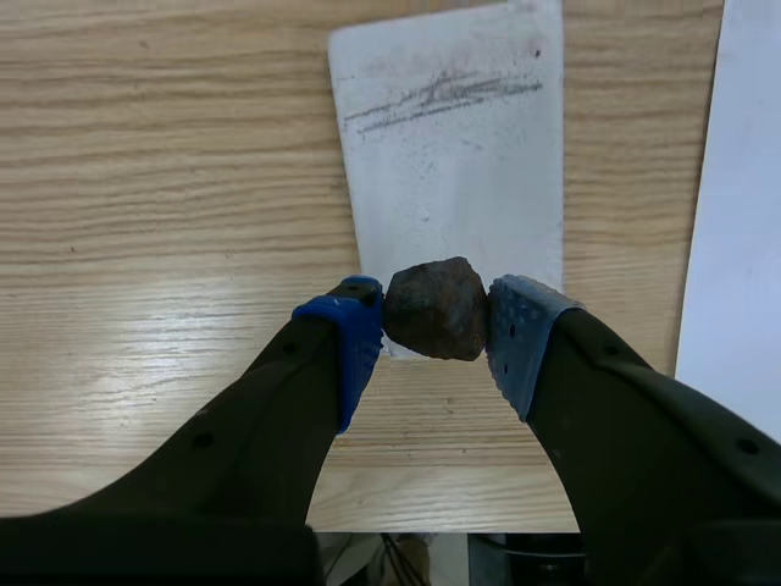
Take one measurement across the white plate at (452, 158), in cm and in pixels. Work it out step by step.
True span ≈ 6.1 cm
Edges: (342, 145), (563, 145)
Span in the image = 563 - 342 = 221 px
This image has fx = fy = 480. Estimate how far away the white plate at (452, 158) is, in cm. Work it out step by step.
Distance from the camera = focal length × true span / span in the image = 480 × 6.1 / 221 = 13.2 cm
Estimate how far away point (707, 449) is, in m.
0.070
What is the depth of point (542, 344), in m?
0.112
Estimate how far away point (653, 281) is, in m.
0.155
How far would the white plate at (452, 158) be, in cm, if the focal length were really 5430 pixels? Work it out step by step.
Distance from the camera = focal length × true span / span in the image = 5430 × 6.1 / 221 = 149.9 cm
